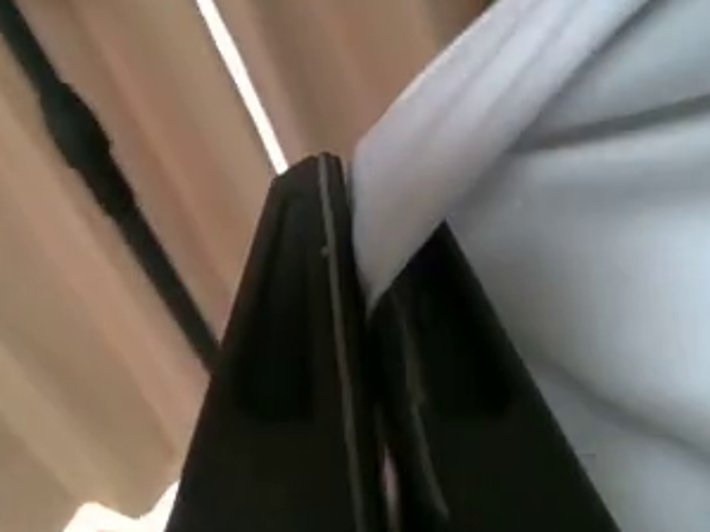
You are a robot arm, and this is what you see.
point (210, 260) depth: 879 millimetres
dist point (3, 231) to point (34, 267): 56 millimetres
point (397, 51) z-depth: 758 millimetres
estimated depth of point (34, 267): 817 millimetres
estimated depth of point (343, 46): 743 millimetres
estimated depth of point (3, 231): 779 millimetres
spatial distance point (276, 3) to point (24, 274): 406 millimetres
point (276, 3) z distance from camera: 699 millimetres
